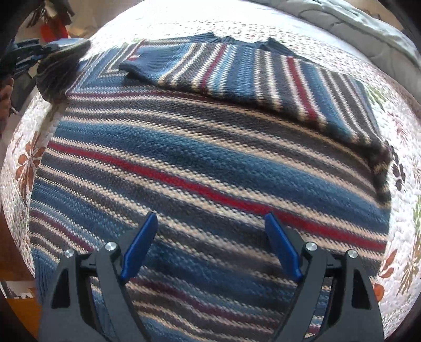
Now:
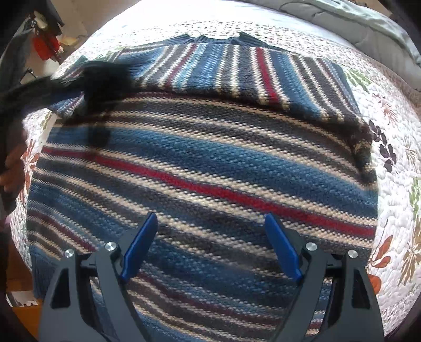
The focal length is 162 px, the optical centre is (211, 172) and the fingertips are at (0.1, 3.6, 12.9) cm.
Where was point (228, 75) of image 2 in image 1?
[266, 85]
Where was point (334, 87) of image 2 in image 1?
[361, 108]
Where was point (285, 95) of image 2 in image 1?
[322, 113]
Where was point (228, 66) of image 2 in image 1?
[264, 75]
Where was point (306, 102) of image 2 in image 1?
[339, 122]
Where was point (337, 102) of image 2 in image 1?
[363, 123]
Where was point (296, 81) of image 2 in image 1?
[328, 98]
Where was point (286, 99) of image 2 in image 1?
[324, 118]
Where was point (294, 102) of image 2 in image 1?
[330, 122]
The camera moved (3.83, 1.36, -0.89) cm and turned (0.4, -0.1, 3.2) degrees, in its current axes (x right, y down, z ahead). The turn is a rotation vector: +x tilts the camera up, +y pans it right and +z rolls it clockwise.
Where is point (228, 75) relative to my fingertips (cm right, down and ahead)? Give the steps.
Same point in image 1: (266, 85)
Lens distortion: too large to triangulate
Depth ≈ 16.7 cm
Right of the camera ≈ 2.1 cm
Down from the camera ≈ -11.6 cm
From the fingertips = (right, down, depth) − fingertips = (2.1, -11.6, 16.7) − (0.1, 3.6, 12.9) = (2.0, -15.2, 3.8) cm
Between the fingers? no
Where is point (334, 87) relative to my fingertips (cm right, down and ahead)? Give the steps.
Same point in image 1: (361, 108)
Lens distortion: too large to triangulate
Depth ≈ 15.4 cm
Right of the camera ≈ 17.5 cm
Down from the camera ≈ -12.1 cm
From the fingertips = (right, down, depth) − fingertips = (17.5, -12.1, 15.4) − (0.1, 3.6, 12.9) = (17.4, -15.7, 2.5) cm
Between the fingers? no
